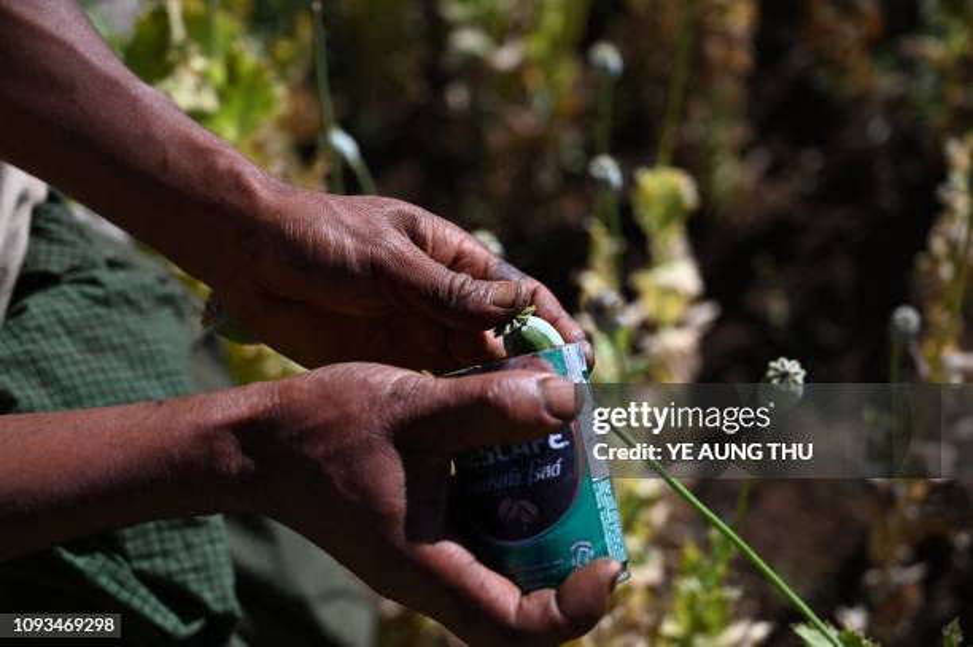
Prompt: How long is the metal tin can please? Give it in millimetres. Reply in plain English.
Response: close to 93 millimeters

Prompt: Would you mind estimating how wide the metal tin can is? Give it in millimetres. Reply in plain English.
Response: Around 63 millimeters across.

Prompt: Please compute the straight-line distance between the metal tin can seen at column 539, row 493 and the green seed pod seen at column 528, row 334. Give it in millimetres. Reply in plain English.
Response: Just about 71 millimeters.

